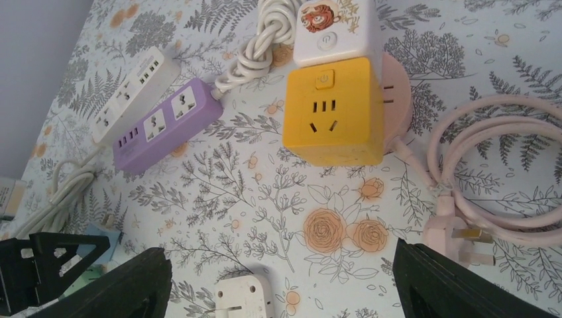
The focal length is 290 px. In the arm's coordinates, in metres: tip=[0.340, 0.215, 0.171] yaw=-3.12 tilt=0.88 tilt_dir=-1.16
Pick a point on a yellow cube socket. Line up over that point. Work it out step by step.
Yellow cube socket: at (334, 115)
Going straight down, the gripper lands at: (372, 264)
Gap right in the picture ≈ 0.001 m
Gap up in the picture ≈ 0.090 m
Picture right, in the arm's axes = (cos(yaw), sin(yaw)) = (cos(-3.12), sin(-3.12)) = (-1.000, -0.022)
Picture up, in the arm's axes = (-sin(yaw), cos(yaw)) = (0.022, -1.000)
Move = gap right * picture right + gap up * picture up = 0.001 * (-1.000, -0.022) + 0.090 * (0.022, -1.000) = (0.001, -0.090) m
New position = tip + move = (0.340, 0.215) + (0.001, -0.090) = (0.341, 0.125) m
Length of the move = sqrt(0.001^2 + (-0.090)^2) = 0.090 m
Lined up before moving (within 0.02 m)? 0.090 >= 0.02, so no
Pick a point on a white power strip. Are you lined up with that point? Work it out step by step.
White power strip: at (151, 77)
Going straight down, the gripper lands at: (372, 264)
Gap right in the picture ≈ -0.261 m
Gap up in the picture ≈ 0.237 m
Picture right, in the arm's axes = (cos(yaw), sin(yaw)) = (cos(-3.12), sin(-3.12)) = (-1.000, -0.022)
Picture up, in the arm's axes = (-sin(yaw), cos(yaw)) = (0.022, -1.000)
Move = gap right * picture right + gap up * picture up = -0.261 * (-1.000, -0.022) + 0.237 * (0.022, -1.000) = (0.266, -0.231) m
New position = tip + move = (0.340, 0.215) + (0.266, -0.231) = (0.606, -0.016) m
Length of the move = sqrt(0.266^2 + (-0.231)^2) = 0.352 m
Lined up (within 0.02 m)? 0.352 >= 0.02, so no
